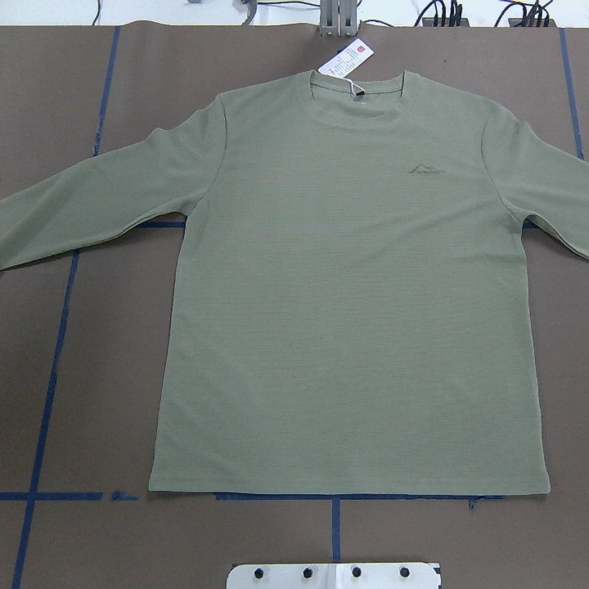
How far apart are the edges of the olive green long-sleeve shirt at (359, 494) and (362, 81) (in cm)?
67.1
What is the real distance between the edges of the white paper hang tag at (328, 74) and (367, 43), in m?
0.10
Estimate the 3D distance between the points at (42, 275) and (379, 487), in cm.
58.9
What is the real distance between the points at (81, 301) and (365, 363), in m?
0.43
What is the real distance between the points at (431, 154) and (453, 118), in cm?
8.5
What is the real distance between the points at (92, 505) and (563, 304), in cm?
71.5
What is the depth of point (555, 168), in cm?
93.9
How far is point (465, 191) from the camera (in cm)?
92.2
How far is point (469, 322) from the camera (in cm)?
84.2
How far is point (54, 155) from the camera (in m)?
0.94
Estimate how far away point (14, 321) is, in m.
0.83
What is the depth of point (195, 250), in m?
0.88
